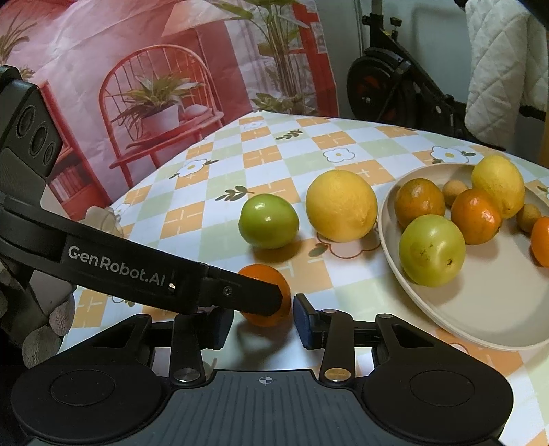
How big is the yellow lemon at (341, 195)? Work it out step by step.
Real size: about 5.6 cm
Edge pixels: (341, 169), (341, 242)
Size in the image = 242 - 169 = 73 px
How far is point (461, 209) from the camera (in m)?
0.15
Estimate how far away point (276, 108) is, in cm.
91.5
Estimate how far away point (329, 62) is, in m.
0.85
